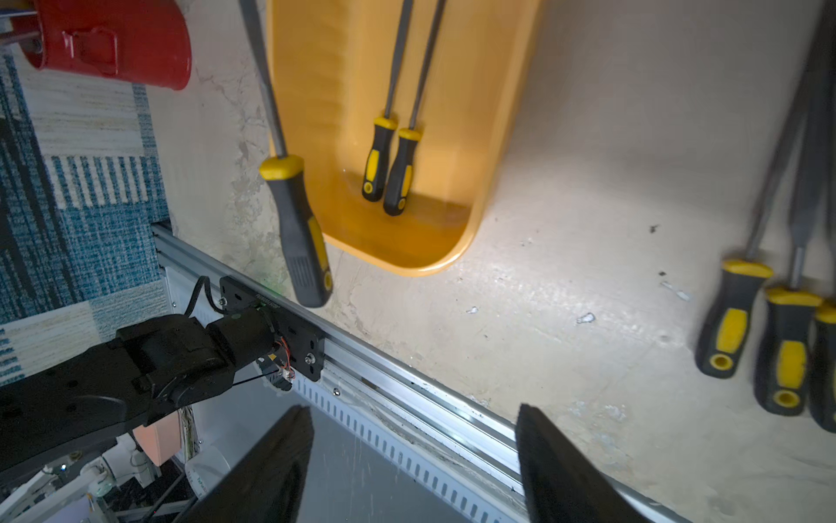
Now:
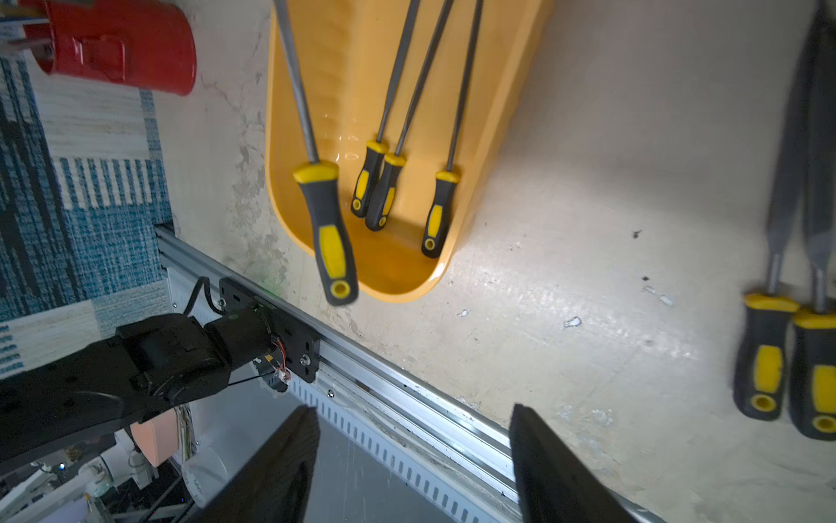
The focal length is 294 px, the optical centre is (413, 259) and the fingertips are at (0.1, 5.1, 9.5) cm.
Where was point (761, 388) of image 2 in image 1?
[784, 384]
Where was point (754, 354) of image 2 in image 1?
[777, 350]
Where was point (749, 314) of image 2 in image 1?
[770, 309]
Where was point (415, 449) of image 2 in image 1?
[423, 445]
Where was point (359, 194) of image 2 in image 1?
[370, 176]
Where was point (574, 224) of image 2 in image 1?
[587, 219]
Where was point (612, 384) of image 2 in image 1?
[626, 379]
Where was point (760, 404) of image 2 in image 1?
[783, 400]
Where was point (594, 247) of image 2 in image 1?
[609, 242]
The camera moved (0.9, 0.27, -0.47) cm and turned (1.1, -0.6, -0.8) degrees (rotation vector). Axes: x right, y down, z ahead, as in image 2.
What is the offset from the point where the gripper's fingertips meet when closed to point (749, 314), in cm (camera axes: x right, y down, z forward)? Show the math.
Match in image 1: (770, 309)
Lens distortion: small
With the camera's turn undone = (770, 309) rotated by (-1.1, 0.6, 0.8) degrees = (778, 321)
Shift in x = 778 - 749 = 29 px
Pixels from centre = 778 - 413 = 365 px
Depth = (focal length · move right - pixels from centre · move ahead) / shift = (294 · 0.9 - 365 · (-0.47)) / 29 = (264.6 - (-171.55)) / 29 = 436.15 / 29 = 15.0 cm
Right of the camera ≈ 17.2 cm
Down from the camera ≈ 2.6 cm
Offset = (right, down, depth) - fingertips = (17.2, 2.6, 15.0) - (0.1, 5.1, 9.5) = (17.1, -2.5, 5.5) cm
If I closed now, would that point be between the fingertips? no
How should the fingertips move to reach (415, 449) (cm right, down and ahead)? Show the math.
Match in image 1: (423, 445)
Lens distortion: small
With the camera's turn undone = (423, 445) rotated by (-1.1, 0.6, 0.8) degrees = (424, 453)
Shift in x = 424 - 415 = 9 px, too small to triangulate
Estimated depth ≈ 30.9 cm
Right of the camera ≈ 0.2 cm
Down from the camera ≈ 18.6 cm
Offset = (right, down, depth) - fingertips = (0.2, 18.6, 30.9) - (0.1, 5.1, 9.5) = (0.1, 13.5, 21.4) cm
If I closed now, would that point be between the fingertips? no
